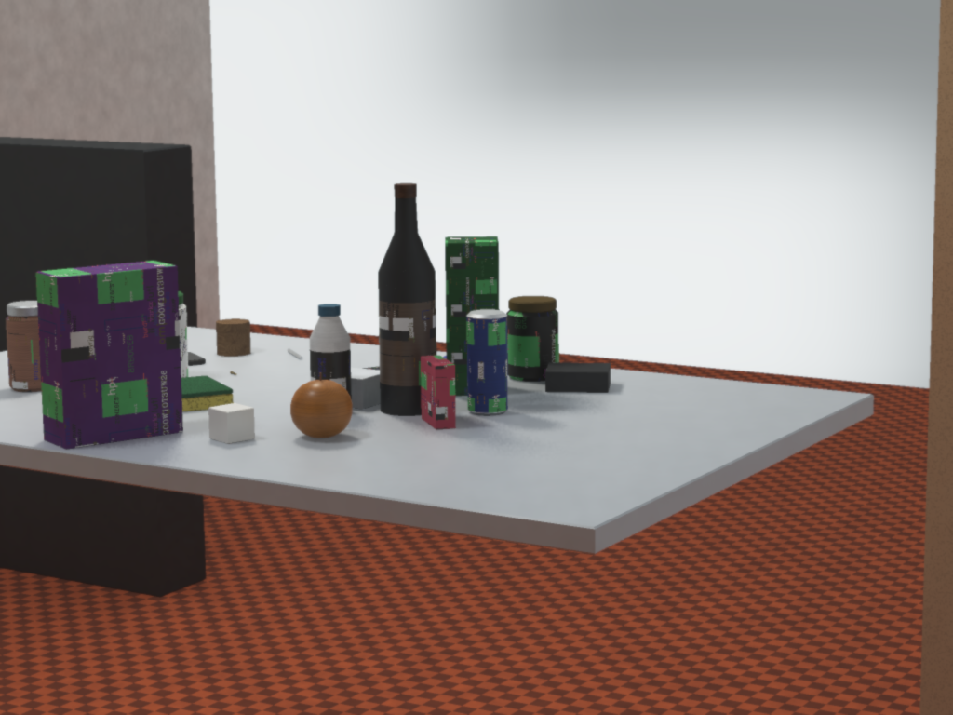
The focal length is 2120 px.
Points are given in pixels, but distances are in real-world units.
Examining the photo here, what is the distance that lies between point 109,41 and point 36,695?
3.591 m

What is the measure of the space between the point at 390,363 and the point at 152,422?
1.059 ft

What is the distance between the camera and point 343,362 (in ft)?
9.118

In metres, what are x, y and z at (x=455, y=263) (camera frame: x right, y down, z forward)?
(-0.028, -0.128, 2.876)

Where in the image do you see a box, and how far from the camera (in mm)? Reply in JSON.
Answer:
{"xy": [109, 353], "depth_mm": 2621}

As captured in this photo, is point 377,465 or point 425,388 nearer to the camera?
point 377,465

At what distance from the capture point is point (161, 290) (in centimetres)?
265.0

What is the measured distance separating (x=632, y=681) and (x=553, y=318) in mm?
1503

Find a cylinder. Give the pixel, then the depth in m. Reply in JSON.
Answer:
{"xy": [233, 337], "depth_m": 3.221}

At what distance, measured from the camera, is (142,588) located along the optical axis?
4934 mm

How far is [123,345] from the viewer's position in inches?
103.57

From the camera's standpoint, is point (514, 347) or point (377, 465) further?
point (514, 347)

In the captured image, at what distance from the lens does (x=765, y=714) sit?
410.3 centimetres

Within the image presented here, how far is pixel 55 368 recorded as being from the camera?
2.604m

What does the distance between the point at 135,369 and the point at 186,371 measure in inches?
14.58

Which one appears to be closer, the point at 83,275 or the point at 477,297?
the point at 83,275

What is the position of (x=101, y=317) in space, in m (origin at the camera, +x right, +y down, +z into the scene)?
(-0.461, -0.050, 2.608)

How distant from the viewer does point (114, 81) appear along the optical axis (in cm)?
739.2

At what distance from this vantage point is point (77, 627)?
4.697 metres
